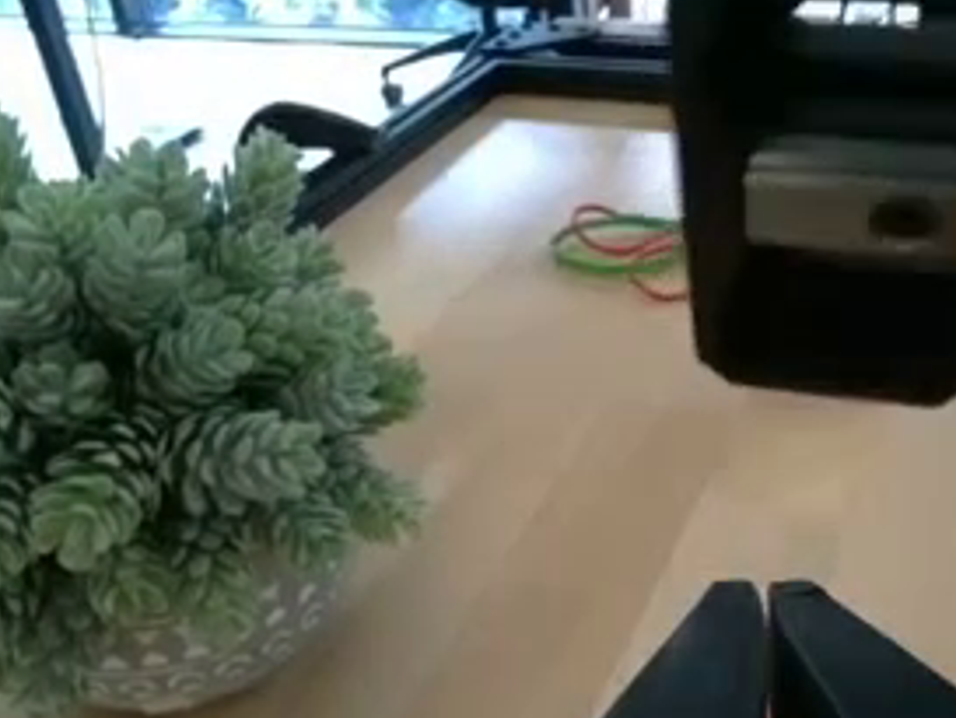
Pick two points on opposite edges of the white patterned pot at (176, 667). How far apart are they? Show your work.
True size ≈ 6.2 cm
Edges: (88, 701), (328, 604)
Size in pixels = sqrt((328 - 88)^2 + (701 - 604)^2) = 259 px
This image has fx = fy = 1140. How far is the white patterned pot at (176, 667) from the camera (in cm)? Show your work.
Depth = focal length * true size / size in pixels = 1140 * 6.2 / 259 = 27.3 cm
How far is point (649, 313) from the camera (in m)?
0.471
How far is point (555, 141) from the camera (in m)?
0.641
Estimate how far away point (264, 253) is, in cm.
26.6
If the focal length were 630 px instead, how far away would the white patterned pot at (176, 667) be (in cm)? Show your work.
Depth = focal length * true size / size in pixels = 630 * 6.2 / 259 = 15.1 cm
